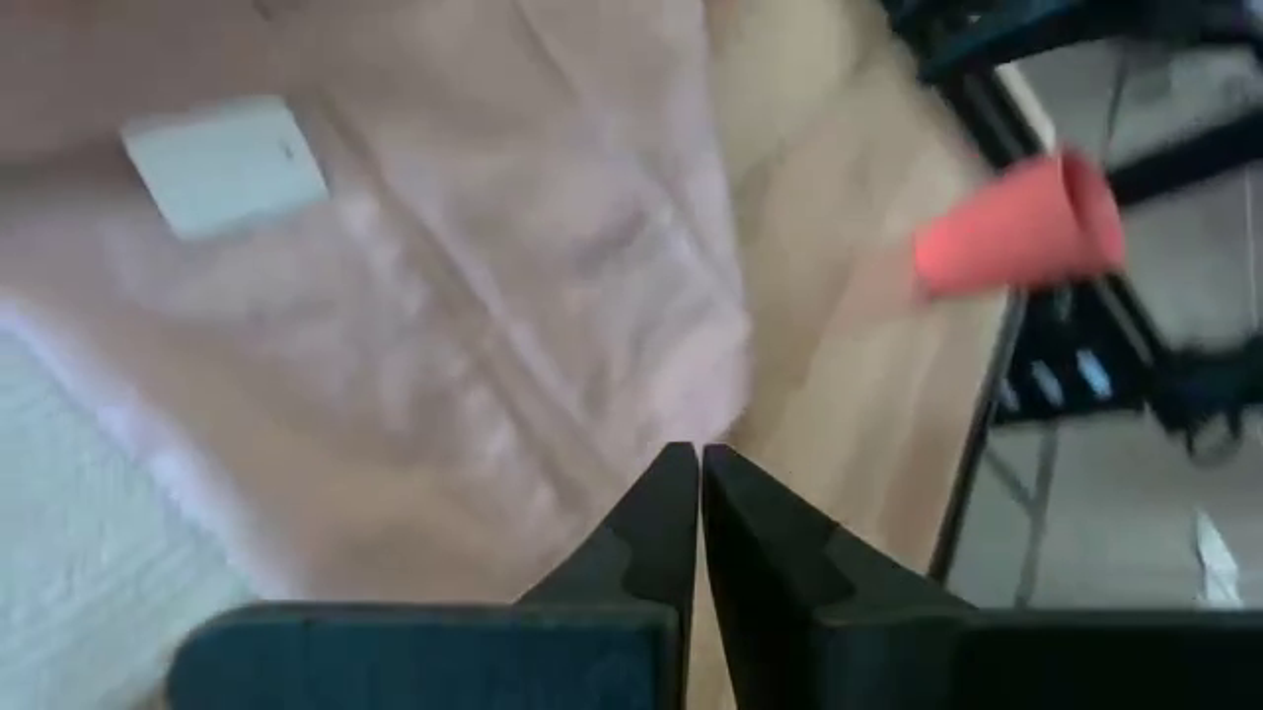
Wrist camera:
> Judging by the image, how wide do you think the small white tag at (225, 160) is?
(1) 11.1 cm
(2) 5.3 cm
(2)
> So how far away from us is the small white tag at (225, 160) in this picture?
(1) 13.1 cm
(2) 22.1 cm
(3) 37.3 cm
(2)
